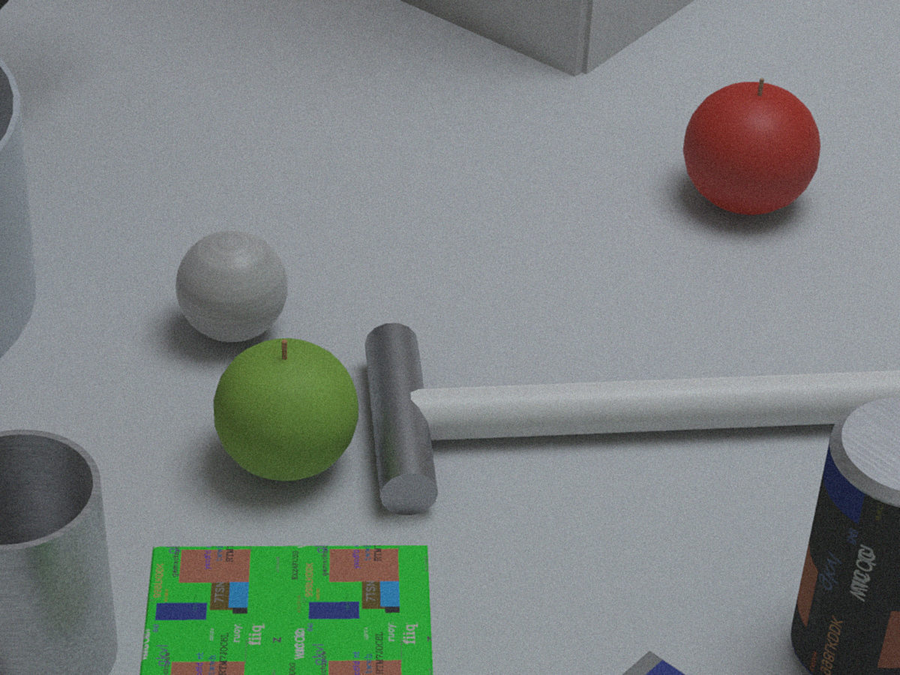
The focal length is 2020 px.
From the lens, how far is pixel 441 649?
880 mm

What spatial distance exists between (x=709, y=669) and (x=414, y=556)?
0.227 meters

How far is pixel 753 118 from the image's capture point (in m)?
1.093

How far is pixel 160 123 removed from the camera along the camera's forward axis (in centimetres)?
119.0

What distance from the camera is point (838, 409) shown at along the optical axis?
98.6 cm

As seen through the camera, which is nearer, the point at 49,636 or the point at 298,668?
the point at 298,668

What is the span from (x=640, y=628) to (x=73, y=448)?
26.0 centimetres

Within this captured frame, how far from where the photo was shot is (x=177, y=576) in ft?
2.257

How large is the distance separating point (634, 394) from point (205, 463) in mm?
208

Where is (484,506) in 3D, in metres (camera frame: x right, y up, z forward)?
(0.016, -0.079, 0.949)

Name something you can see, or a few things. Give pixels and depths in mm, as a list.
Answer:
- hammer (574,409): 973 mm

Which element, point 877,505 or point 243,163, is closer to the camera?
point 877,505

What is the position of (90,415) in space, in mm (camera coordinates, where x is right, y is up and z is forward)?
(-176, -38, 989)

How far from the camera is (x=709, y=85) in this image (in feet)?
4.076

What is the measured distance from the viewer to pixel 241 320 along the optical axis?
3.299 feet

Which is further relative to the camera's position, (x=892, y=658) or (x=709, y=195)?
(x=709, y=195)

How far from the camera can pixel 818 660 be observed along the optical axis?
0.860 metres

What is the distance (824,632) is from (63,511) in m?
0.325
